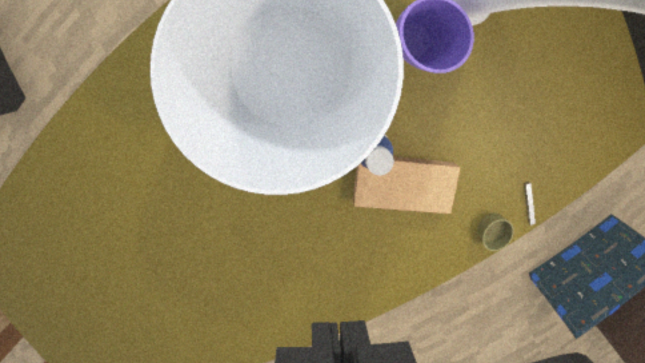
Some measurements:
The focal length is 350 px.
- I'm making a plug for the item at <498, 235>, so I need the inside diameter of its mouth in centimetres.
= 5.4
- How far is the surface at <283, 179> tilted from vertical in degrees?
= 3
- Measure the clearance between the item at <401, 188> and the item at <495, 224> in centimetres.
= 7.2
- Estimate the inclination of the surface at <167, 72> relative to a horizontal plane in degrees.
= 87
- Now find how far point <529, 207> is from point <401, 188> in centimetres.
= 24.8
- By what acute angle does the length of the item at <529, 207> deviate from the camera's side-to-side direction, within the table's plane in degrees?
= 69
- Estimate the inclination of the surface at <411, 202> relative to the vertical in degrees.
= 90
